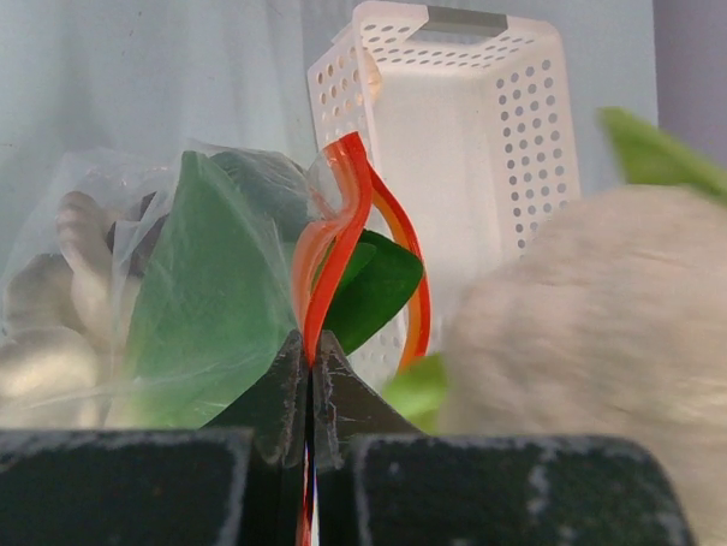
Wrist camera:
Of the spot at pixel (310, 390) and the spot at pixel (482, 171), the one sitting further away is the spot at pixel (482, 171).
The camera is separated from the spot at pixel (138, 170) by 33 centimeters.
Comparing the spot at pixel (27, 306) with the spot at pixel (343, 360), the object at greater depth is the spot at pixel (27, 306).
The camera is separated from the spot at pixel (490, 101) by 50 centimeters.
